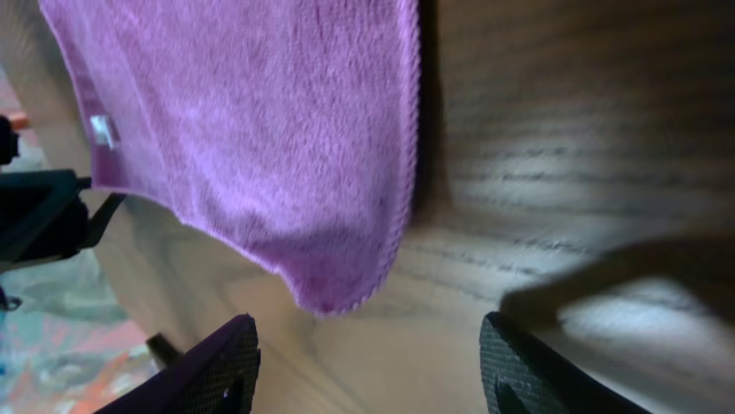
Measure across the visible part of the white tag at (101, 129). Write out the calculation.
Real size ≈ 2.0 cm
Edges: (99, 115), (105, 145)
Apparent size = √((105 − 99)² + (145 − 115)²) = 31 px
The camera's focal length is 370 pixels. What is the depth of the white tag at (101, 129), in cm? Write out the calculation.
Distance from the camera = focal length × real size ÷ apparent size = 370 × 2.0 ÷ 31 = 23.9 cm
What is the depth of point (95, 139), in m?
0.27
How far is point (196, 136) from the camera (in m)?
0.17
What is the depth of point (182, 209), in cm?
20.4
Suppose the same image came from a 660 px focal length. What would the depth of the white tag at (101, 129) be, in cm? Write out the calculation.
Distance from the camera = focal length × real size ÷ apparent size = 660 × 2.0 ÷ 31 = 42.6 cm
